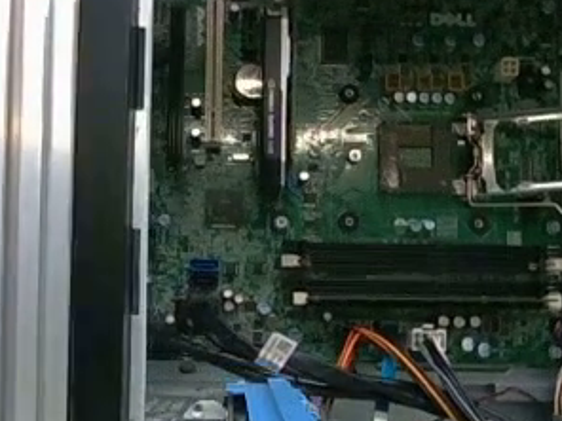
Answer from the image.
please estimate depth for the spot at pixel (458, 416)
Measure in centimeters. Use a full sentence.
The spot at pixel (458, 416) sits 36 centimeters from the camera.
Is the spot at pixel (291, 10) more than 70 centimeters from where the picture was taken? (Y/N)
N.
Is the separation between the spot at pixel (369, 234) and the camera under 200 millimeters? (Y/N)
N.
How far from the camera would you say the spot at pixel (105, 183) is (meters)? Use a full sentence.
The z-distance from the camera to the spot at pixel (105, 183) is 0.27 meters.
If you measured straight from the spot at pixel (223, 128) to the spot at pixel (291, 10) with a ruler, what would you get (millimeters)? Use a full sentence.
The spot at pixel (223, 128) and the spot at pixel (291, 10) sit about 82 millimeters from each other.
